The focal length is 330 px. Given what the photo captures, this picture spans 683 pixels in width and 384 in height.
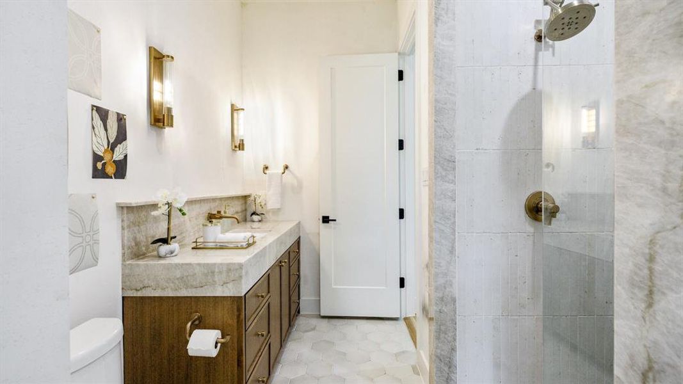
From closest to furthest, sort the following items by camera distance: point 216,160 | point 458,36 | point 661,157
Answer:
point 661,157, point 458,36, point 216,160

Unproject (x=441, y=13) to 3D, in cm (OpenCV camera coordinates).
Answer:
(42, -75, 137)

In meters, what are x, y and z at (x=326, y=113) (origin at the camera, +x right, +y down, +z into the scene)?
(-0.14, -0.73, 3.05)

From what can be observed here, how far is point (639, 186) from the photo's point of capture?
0.35m

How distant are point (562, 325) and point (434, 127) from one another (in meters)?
0.89

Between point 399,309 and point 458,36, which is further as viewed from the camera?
point 399,309

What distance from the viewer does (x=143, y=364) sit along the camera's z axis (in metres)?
1.45

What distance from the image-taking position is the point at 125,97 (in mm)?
1555

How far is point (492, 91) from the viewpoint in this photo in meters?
1.38

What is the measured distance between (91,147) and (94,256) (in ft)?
1.46

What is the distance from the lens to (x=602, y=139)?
98 centimetres

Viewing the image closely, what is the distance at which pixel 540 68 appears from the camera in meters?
1.35

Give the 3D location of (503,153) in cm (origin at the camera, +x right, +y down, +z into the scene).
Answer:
(68, -16, 138)

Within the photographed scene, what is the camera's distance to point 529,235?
1.40 metres

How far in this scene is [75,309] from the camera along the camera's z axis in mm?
1253

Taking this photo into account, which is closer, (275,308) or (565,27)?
(565,27)

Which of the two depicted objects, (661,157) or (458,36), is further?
(458,36)

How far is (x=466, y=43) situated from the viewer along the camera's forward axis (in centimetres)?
138

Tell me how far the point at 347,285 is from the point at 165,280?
6.19ft

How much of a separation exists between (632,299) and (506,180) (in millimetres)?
1106

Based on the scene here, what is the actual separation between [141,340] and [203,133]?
146 centimetres

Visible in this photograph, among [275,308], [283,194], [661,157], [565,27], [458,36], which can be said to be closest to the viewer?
[661,157]

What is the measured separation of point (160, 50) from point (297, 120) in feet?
4.86
